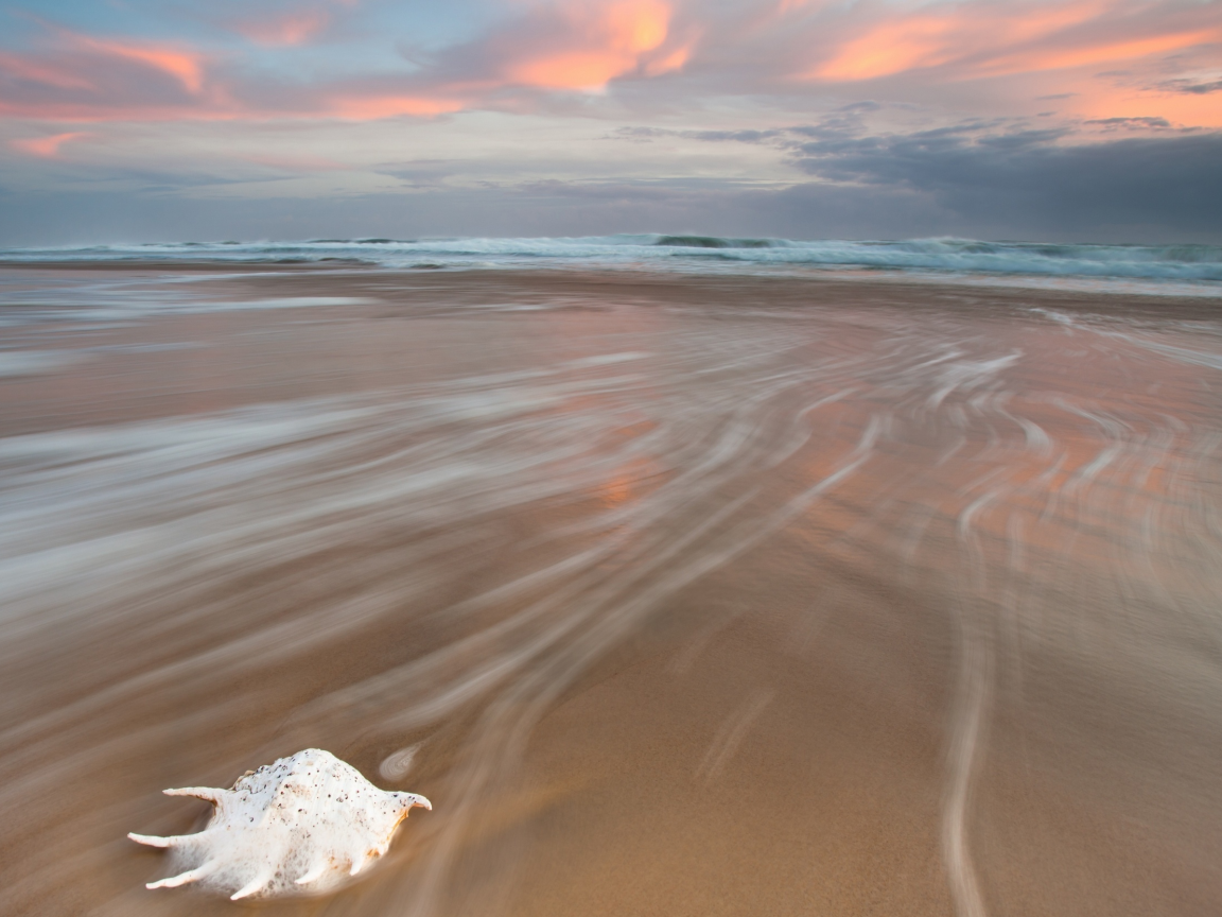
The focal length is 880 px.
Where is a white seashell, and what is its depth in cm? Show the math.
Position in the image: (286, 829)
Opposite edges: (132, 838), (423, 797)
Apparent span = √((423 - 132)² + (838 - 797)²) = 294 px
Real span ≈ 16.0 cm
Depth = focal length · real span / apparent span = 880 · 16.0 / 294 = 47.9 cm
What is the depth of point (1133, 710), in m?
0.610
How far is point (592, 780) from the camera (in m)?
0.544
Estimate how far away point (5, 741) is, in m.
0.576
